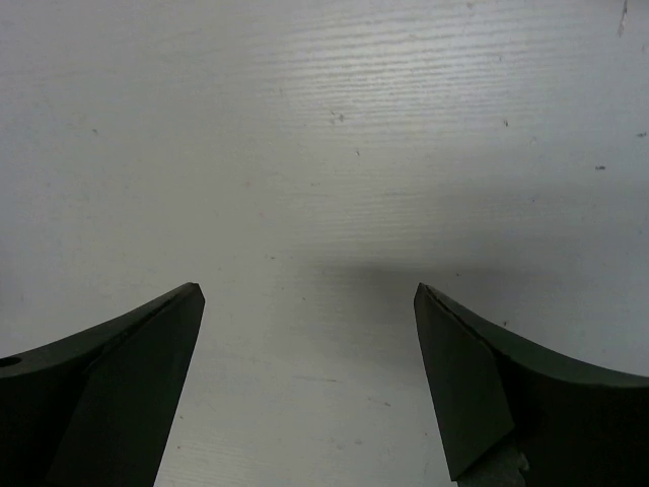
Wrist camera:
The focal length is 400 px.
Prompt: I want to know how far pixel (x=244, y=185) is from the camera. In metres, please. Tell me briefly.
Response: Relative to the camera, pixel (x=244, y=185) sits at a depth of 0.265 metres.

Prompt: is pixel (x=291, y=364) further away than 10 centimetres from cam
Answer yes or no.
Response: yes

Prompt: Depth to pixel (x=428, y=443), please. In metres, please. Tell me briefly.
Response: Relative to the camera, pixel (x=428, y=443) sits at a depth of 0.274 metres.

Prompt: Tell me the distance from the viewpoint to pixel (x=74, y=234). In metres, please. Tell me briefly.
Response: In camera coordinates, pixel (x=74, y=234) has a depth of 0.325 metres.

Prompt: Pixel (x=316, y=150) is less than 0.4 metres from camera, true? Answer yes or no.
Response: yes

